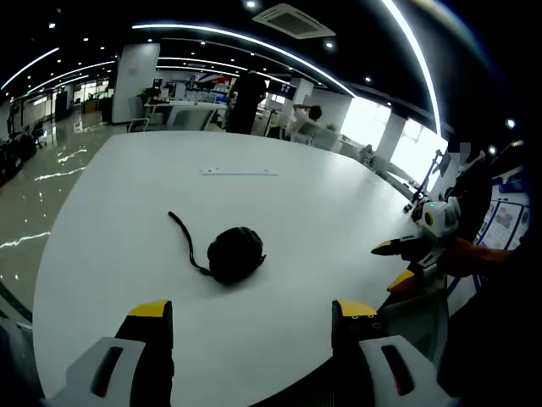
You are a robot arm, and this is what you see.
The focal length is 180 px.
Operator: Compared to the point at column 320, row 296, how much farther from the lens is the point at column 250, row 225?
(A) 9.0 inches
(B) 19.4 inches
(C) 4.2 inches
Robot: C
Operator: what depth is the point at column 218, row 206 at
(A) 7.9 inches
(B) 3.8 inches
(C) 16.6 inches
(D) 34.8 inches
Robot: C
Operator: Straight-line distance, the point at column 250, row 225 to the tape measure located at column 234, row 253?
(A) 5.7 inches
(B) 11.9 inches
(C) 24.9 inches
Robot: A
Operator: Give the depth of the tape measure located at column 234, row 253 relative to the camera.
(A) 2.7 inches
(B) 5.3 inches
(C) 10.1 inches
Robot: C
